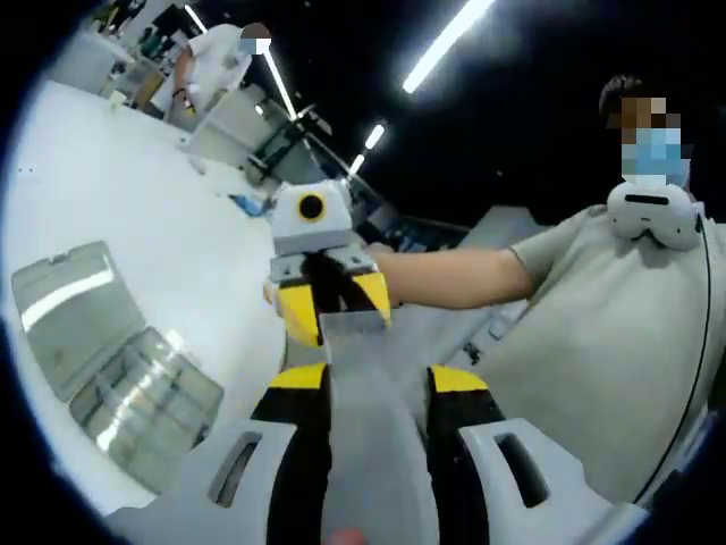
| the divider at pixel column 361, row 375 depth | 10.4 cm |
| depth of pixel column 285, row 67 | 340.0 cm |
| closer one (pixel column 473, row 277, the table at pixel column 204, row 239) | Pixel column 473, row 277 |
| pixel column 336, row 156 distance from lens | 528.8 cm |
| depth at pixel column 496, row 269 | 35.8 cm |
